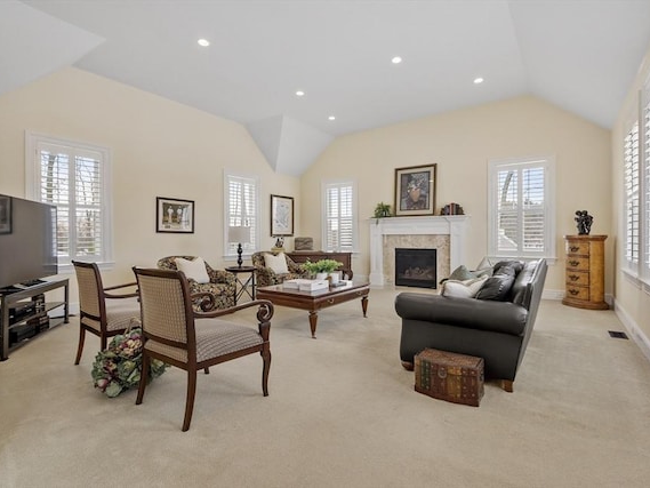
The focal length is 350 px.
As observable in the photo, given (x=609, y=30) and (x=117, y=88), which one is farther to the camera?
(x=117, y=88)

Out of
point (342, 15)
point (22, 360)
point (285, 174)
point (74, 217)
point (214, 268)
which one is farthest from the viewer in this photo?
point (285, 174)

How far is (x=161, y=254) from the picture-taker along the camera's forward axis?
19.3 feet

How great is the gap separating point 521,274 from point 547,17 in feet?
8.80

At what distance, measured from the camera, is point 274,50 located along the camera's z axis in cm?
453

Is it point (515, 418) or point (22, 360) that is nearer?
point (515, 418)

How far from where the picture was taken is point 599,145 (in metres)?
5.69

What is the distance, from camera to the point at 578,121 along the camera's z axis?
5.83 m

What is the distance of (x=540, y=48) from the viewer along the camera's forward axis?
4.24m

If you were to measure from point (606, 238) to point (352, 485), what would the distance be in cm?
556

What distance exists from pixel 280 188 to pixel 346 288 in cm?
438

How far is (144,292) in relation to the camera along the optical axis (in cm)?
230

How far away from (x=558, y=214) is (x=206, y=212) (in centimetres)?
621

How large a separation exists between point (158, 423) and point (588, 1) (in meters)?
4.72

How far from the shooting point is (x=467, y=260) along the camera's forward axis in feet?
22.3

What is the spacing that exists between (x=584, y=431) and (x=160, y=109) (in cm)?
660

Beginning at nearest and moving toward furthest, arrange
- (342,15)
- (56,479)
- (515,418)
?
(56,479)
(515,418)
(342,15)

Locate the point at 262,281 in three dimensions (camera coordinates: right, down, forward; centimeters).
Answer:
(-105, 63, 588)

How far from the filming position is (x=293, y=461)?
1.76 meters

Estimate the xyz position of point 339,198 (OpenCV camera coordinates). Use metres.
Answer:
(0.35, -1.09, 8.35)

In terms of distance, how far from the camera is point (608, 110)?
4944mm

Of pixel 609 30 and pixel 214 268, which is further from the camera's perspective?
pixel 214 268

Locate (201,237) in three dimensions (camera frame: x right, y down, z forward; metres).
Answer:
(-2.28, -0.13, 6.51)
